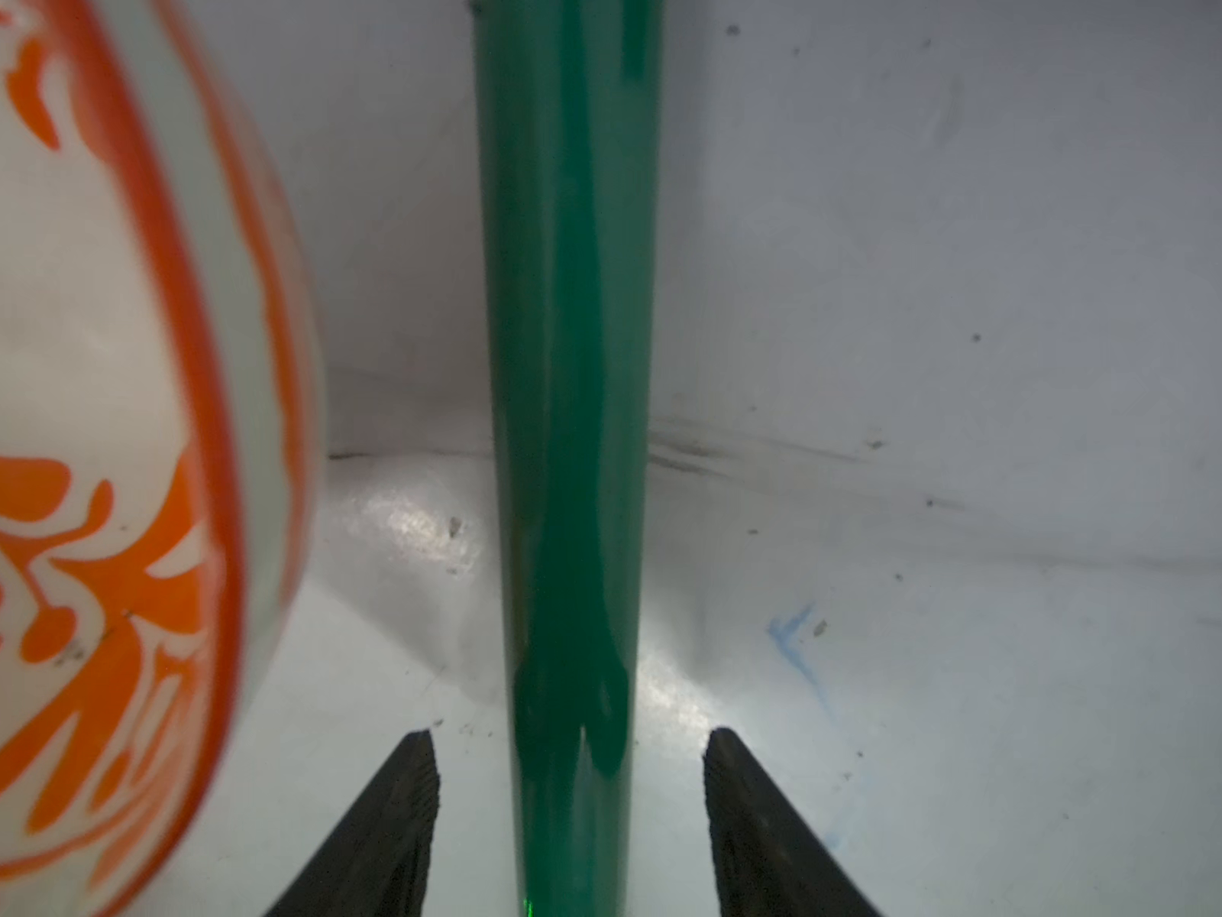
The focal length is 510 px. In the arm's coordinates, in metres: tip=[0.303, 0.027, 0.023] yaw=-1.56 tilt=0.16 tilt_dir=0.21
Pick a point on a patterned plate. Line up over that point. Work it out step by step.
Patterned plate: pixel (29, 413)
Where the gripper would land: (550, 728)
Offset right in the picture ≈ -0.090 m
Offset up in the picture ≈ 0.058 m
Picture right, in the arm's axes = (cos(yaw), sin(yaw)) = (cos(-1.56), sin(-1.56)) = (0.011, -1.000)
Picture up, in the arm's axes = (-sin(yaw), cos(yaw)) = (1.000, 0.011)
Move = offset right * picture right + offset up * picture up = -0.090 * (0.011, -1.000) + 0.058 * (1.000, 0.011) = (0.057, 0.091) m
Target = tip + move = (0.303, 0.027) + (0.057, 0.091) = (0.360, 0.118) m
Distance to move = sqrt(0.057^2 + 0.091^2) = 0.107 m
Already lined up (within 0.02 m)? 0.107 >= 0.02, so no
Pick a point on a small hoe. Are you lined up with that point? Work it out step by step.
Small hoe: pixel (565, 398)
Where the gripper would land: (550, 728)
Offset right in the picture ≈ 0.003 m
Offset up in the picture ≈ 0.061 m
Picture right, in the arm's axes = (cos(yaw), sin(yaw)) = (cos(-1.56), sin(-1.56)) = (0.011, -1.000)
Picture up, in the arm's axes = (-sin(yaw), cos(yaw)) = (1.000, 0.011)
Move = offset right * picture right + offset up * picture up = 0.003 * (0.011, -1.000) + 0.061 * (1.000, 0.011) = (0.061, -0.002) m
Target = tip + move = (0.303, 0.027) + (0.061, -0.002) = (0.364, 0.025) m
Distance to move = sqrt(0.061^2 + (-0.002)^2) = 0.061 m
Lined up (within 0.02 m)? 0.061 >= 0.02, so no
